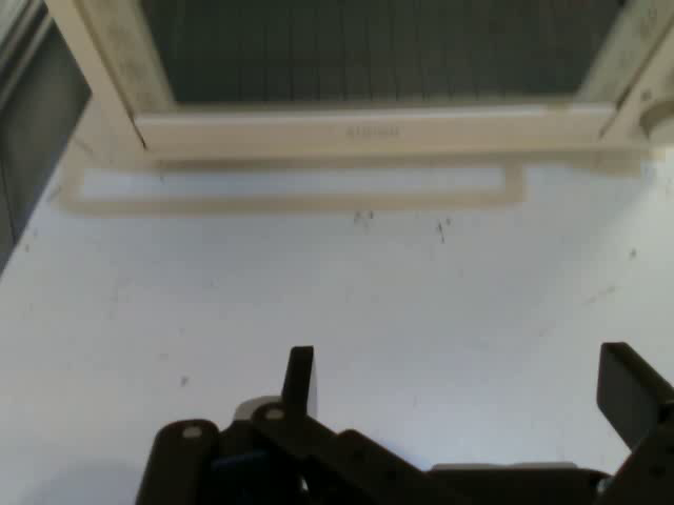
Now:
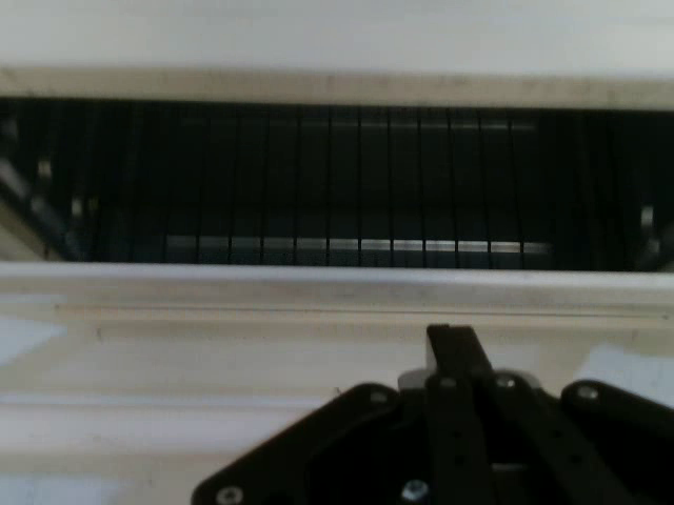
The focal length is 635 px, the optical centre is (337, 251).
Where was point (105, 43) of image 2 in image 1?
out of view
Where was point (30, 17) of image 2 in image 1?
out of view
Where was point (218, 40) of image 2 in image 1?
out of view
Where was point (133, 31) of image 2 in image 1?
out of view
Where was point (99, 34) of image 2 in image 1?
out of view
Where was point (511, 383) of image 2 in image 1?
on the gripper
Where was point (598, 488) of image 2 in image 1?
on the gripper
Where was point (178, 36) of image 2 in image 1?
out of view
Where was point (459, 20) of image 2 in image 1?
out of view
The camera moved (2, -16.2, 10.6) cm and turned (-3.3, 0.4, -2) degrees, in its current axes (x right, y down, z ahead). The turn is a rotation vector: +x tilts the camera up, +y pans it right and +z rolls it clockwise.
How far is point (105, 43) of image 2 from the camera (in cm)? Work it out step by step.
In image 1: out of view, so can't triangulate
Depth by eye ≈ 19.3 cm
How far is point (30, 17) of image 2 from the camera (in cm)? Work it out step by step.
In image 1: out of view, so can't triangulate
Depth by eye ≈ 19.4 cm
